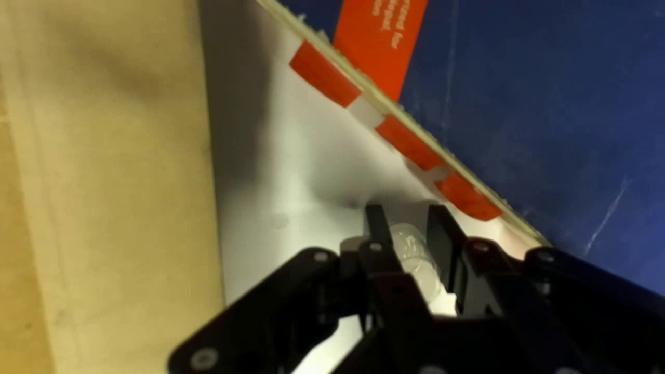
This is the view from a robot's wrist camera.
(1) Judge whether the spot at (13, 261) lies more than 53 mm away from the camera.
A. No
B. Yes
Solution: B
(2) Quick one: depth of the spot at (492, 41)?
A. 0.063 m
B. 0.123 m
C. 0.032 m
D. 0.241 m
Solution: B
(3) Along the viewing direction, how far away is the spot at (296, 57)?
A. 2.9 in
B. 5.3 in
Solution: B
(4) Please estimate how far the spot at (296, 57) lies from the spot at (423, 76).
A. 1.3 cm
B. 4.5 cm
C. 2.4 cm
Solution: B
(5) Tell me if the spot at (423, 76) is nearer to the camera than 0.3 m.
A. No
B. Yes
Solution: B
